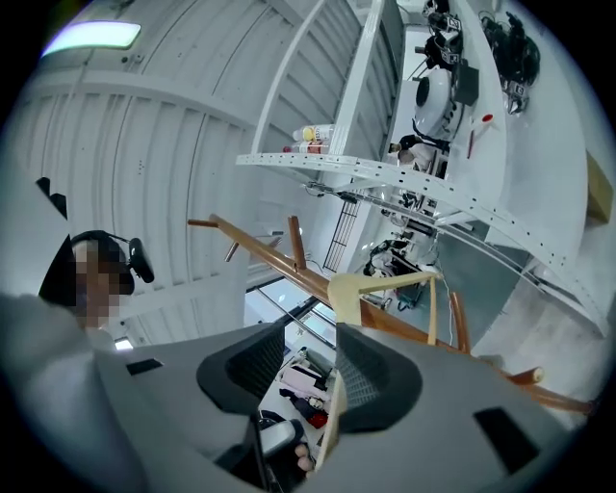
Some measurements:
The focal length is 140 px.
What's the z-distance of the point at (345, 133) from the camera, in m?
0.351 m from the camera.

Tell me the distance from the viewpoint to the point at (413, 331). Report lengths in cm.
Roughly 14.8 cm from the viewpoint.

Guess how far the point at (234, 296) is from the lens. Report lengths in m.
The depth is 1.898 m.

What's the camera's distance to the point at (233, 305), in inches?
The camera is 77.2 in from the point at (233, 305).

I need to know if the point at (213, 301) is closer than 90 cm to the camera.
no

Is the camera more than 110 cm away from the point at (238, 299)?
yes

